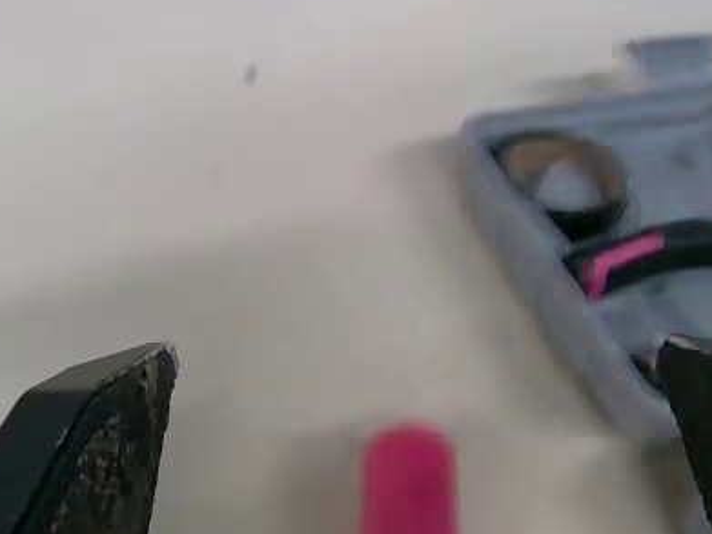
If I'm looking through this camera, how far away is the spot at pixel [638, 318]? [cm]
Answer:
19.0 cm.
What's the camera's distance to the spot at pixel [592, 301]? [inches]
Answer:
7.4 in.
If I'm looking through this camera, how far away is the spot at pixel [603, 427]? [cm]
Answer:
18.0 cm.
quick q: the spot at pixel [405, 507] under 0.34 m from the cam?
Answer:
Yes.
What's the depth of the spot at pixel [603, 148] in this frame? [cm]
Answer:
22.8 cm.
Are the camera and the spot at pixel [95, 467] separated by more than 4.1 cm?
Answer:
Yes.
